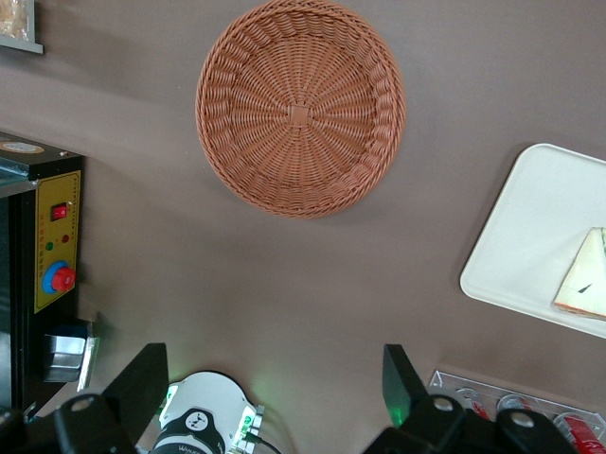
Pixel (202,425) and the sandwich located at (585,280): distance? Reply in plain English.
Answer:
My estimate is 0.660 m.
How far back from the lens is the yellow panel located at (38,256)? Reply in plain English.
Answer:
About 0.567 m from the camera.
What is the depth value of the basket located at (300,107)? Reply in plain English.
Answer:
Looks like 0.548 m.
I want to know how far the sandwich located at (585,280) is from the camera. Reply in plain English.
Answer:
Roughly 0.564 m from the viewpoint.
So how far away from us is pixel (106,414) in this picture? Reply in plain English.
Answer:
About 0.103 m.
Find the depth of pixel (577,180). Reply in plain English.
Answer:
Looks like 0.550 m.
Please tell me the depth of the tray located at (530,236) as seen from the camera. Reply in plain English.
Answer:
The camera is 0.583 m from the tray located at (530,236).
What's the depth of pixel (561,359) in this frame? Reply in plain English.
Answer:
I'd estimate 0.648 m.
